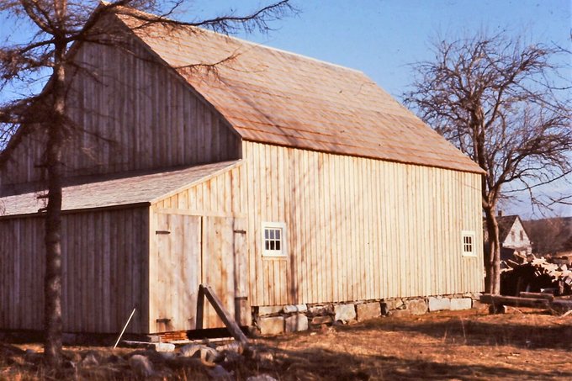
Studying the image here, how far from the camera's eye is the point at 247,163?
18.4m

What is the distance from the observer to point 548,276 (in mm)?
28516

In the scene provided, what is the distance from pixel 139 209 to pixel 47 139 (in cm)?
312

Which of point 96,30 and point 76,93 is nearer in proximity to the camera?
point 96,30

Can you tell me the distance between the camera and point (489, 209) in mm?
29641

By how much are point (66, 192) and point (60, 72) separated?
7.46 meters

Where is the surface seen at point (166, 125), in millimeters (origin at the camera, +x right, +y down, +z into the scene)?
(-2933, -1596, 20219)

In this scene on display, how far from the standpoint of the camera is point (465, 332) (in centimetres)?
1817

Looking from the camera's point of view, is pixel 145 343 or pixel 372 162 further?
pixel 372 162

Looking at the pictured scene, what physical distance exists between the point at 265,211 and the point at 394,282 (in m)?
5.34

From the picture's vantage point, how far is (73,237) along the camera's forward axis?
57.1 feet

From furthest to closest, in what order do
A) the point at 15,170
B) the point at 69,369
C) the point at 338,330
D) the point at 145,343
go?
the point at 15,170
the point at 338,330
the point at 145,343
the point at 69,369

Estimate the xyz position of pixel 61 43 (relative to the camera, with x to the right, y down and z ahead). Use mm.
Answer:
(-3556, -2335, 13016)

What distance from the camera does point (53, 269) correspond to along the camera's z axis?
12.8 m

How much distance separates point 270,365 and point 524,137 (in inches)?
748

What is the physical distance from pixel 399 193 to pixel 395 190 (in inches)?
8.2

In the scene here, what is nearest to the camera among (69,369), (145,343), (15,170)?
(69,369)

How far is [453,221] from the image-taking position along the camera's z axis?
974 inches

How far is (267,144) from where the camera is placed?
19.0 meters

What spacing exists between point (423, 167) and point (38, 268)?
36.9 ft

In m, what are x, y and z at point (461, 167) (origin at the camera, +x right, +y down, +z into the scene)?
(5.37, -0.70, 25.12)

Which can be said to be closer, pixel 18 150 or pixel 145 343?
pixel 145 343

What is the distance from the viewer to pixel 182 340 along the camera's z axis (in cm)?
1662
